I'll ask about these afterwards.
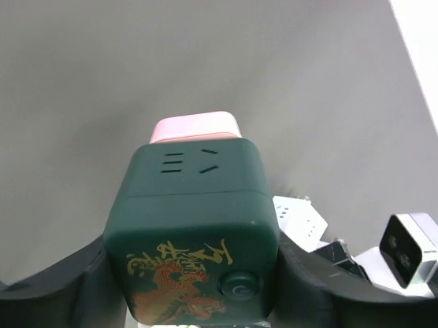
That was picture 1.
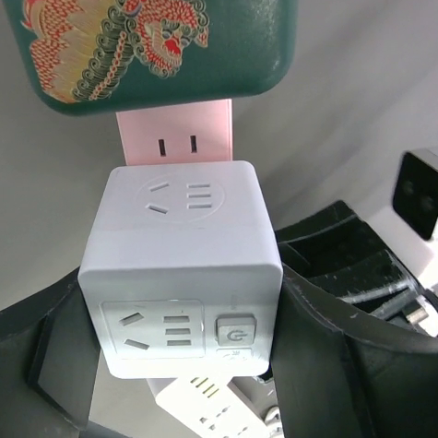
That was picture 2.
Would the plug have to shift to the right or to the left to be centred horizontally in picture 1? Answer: left
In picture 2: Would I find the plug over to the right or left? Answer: right
